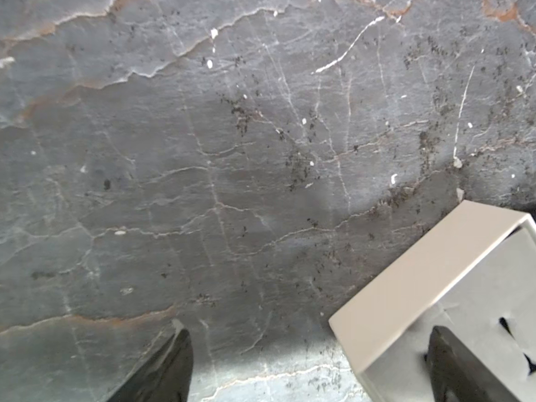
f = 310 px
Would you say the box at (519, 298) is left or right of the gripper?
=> Right.
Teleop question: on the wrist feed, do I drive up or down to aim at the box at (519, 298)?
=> Up.
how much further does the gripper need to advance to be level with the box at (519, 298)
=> 7 millimetres.
